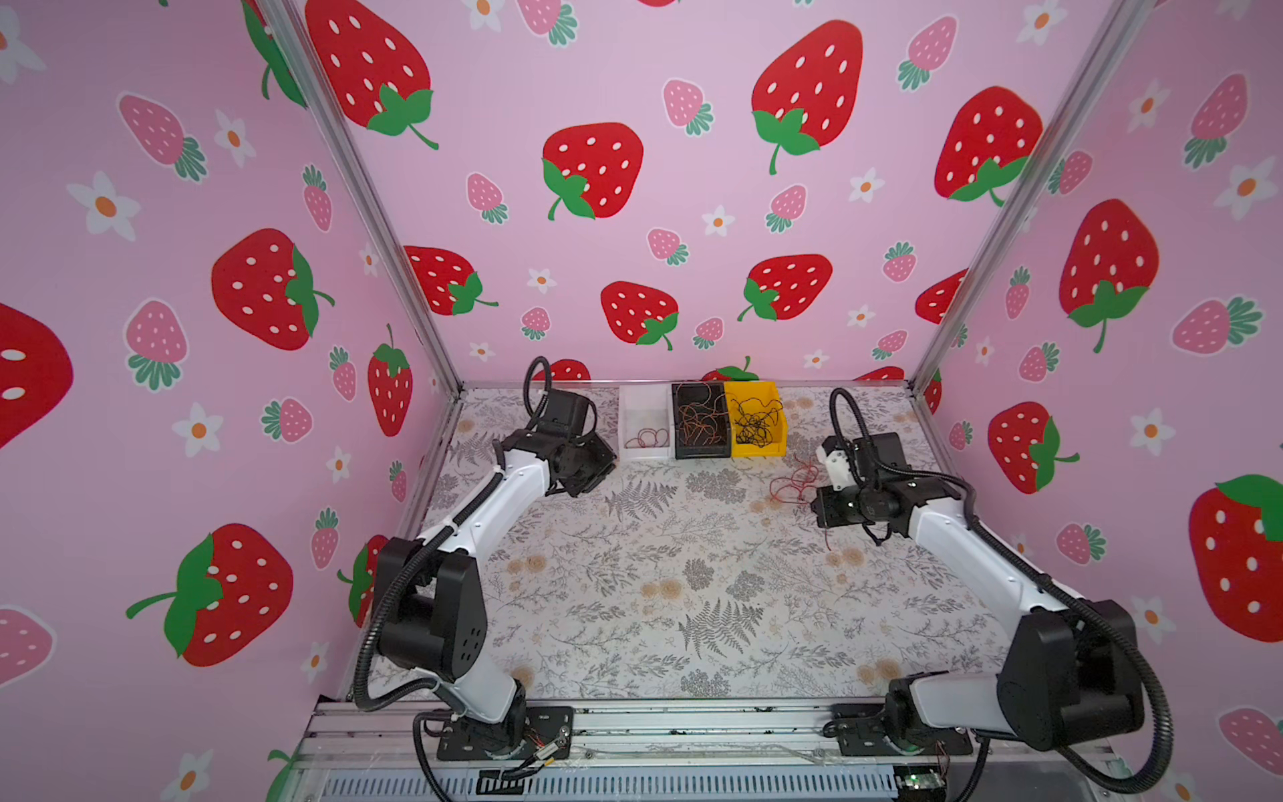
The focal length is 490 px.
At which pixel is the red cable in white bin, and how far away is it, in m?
(644, 437), 1.111 m
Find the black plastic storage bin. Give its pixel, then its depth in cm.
(699, 412), 113.7 cm
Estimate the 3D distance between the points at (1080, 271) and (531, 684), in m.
1.127
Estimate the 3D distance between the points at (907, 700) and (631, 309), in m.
0.886
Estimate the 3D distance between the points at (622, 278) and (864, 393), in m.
0.663
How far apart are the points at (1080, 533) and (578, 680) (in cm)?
85.2
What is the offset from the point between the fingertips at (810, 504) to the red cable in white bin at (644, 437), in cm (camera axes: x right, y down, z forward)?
-31.0, -12.0, 22.5
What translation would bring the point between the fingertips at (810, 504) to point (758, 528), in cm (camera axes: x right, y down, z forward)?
-7.5, 6.3, 9.7
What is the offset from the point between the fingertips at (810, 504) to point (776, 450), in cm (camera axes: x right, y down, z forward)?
-2.1, -9.3, 17.8
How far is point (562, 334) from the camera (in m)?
1.164
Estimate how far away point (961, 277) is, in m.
1.047
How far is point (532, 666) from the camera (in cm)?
82.1
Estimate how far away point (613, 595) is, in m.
0.899
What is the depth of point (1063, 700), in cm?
41.6
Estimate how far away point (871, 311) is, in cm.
111.9
